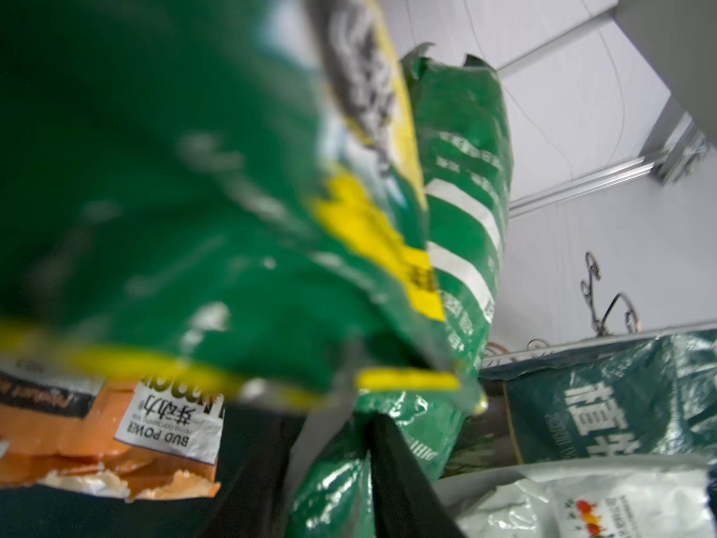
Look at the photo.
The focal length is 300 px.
- Find out if the surface at (608, 285) is farther than 30cm from the camera
A. Yes
B. No
- A
- how much deeper in the frame is the surface at (484, 461) than the surface at (449, 432)
A. 27.8cm
B. 14.3cm
C. 54.3cm
- B
- Which of the surface at (565, 407) and the surface at (381, 427) is at the front, depth-wise?
A. the surface at (381, 427)
B. the surface at (565, 407)
- A
- How far do you reckon the surface at (30, 465) is from the surface at (449, 432)?
A. 14.9cm
B. 30.5cm
C. 62.7cm
- A
